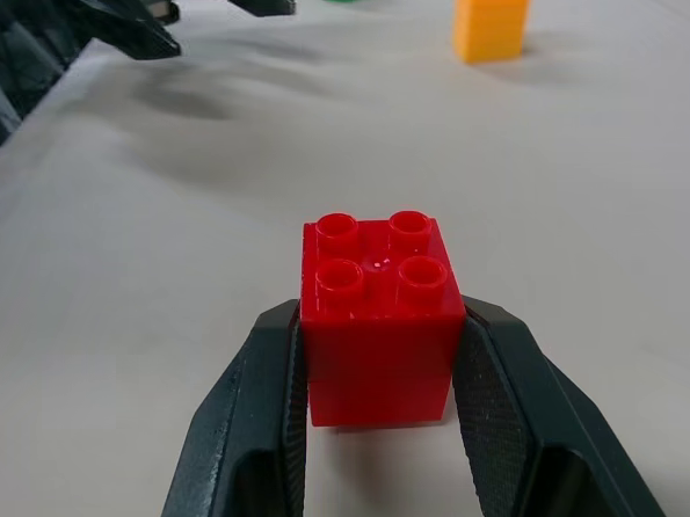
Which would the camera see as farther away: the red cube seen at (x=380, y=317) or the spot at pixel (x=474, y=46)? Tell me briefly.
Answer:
The farther one is the spot at pixel (x=474, y=46).
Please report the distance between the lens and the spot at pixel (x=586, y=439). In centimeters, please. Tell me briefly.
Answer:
Around 6.0 centimeters.
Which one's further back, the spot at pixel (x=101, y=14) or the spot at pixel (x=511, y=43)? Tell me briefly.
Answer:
The spot at pixel (x=511, y=43) is the farther one.
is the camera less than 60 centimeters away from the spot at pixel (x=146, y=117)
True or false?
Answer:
true
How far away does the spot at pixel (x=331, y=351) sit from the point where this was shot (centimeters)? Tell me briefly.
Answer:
About 8.5 centimeters from the camera.
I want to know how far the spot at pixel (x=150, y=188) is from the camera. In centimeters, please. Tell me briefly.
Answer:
Maybe 18.9 centimeters.
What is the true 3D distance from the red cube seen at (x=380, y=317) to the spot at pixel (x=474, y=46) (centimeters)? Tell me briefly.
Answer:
roughly 22.0 centimeters
